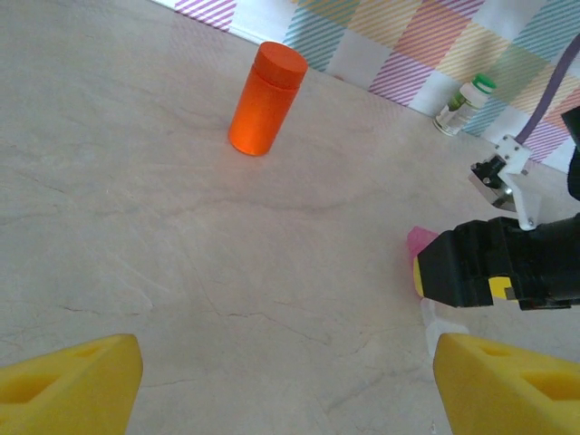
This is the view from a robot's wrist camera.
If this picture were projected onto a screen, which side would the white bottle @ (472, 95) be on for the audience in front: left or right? right
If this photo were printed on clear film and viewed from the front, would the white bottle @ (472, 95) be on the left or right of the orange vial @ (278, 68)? right
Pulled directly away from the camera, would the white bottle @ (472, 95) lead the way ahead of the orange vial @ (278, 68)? yes
